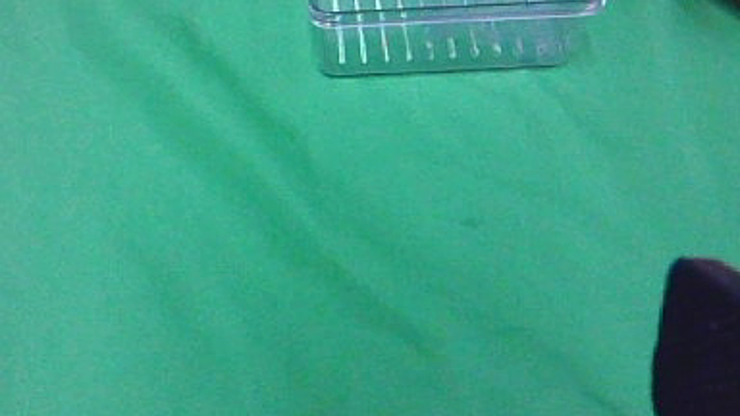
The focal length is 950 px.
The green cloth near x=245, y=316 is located 27 cm from the end effector's fingertips.
